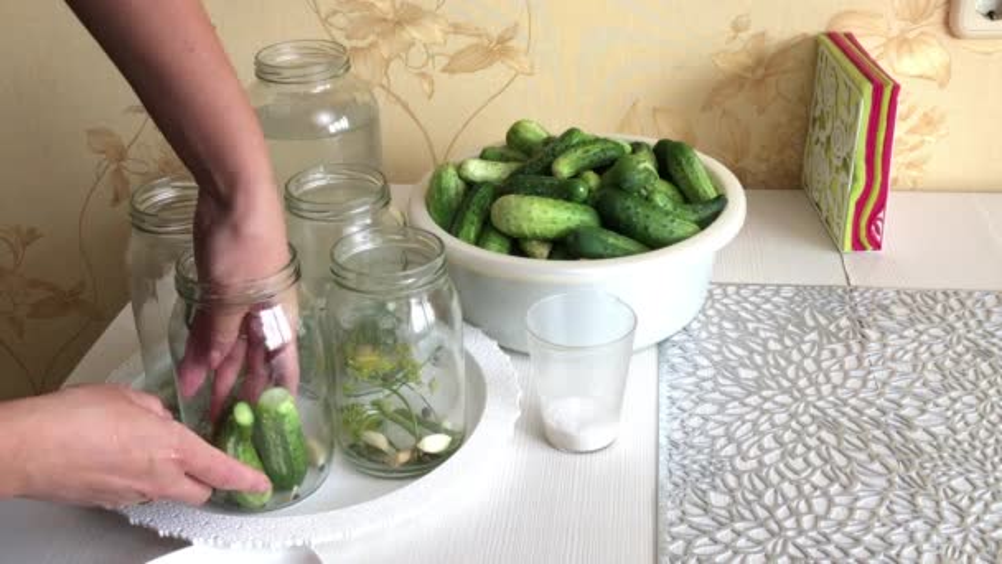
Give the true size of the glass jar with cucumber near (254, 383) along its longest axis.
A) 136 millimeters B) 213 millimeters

B

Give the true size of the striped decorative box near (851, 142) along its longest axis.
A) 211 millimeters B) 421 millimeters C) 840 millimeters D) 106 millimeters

A

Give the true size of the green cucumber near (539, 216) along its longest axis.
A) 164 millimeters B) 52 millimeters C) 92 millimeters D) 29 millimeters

C

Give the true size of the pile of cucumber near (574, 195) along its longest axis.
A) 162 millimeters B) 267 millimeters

B

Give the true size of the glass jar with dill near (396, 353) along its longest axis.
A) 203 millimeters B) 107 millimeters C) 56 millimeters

A

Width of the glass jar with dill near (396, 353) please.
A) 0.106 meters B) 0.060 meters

A

